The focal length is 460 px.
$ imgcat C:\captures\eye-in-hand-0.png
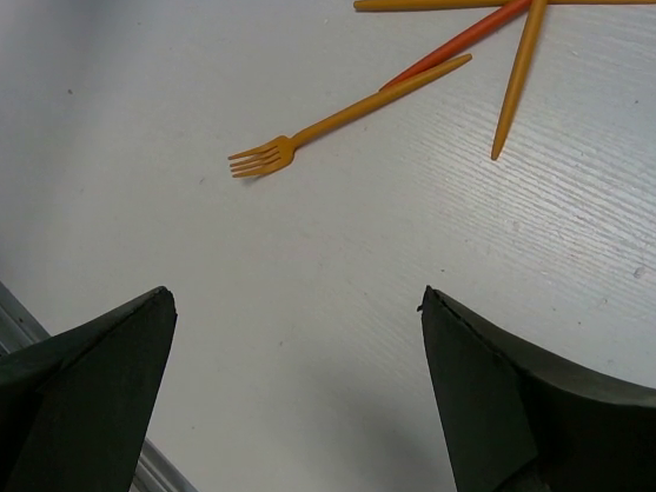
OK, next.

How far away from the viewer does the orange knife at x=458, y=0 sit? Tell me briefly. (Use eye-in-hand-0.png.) 29.0 centimeters, roughly.
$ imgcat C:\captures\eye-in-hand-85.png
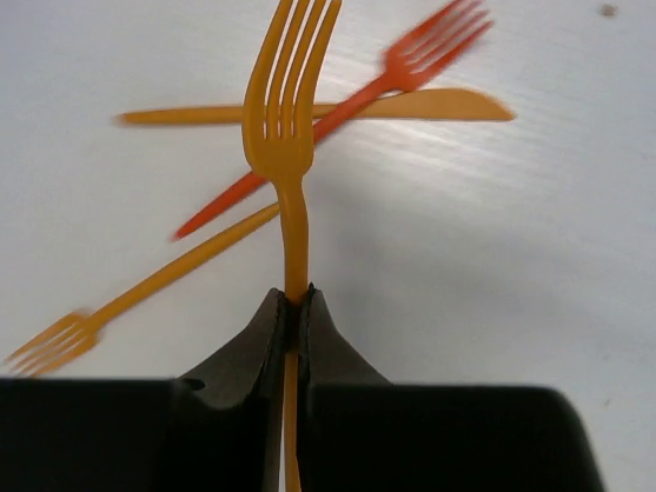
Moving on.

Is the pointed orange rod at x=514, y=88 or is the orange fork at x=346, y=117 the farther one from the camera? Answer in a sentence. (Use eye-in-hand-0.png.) The orange fork is further.
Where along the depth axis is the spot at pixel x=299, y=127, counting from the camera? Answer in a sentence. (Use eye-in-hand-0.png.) Its depth is about 33.4 centimeters.
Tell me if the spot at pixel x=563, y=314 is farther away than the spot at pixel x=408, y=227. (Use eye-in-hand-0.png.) No
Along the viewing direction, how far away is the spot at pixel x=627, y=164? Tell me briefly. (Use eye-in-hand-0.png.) 24.8 centimeters, roughly.
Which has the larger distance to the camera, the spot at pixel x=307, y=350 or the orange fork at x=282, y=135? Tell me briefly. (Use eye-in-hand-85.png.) The orange fork at x=282, y=135, I'd say.
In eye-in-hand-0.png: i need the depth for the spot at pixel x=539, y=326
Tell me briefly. Estimated at 25.9 centimeters.
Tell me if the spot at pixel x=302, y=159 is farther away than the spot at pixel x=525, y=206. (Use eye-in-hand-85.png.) No
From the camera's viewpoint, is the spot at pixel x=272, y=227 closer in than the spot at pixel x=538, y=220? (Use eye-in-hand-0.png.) No
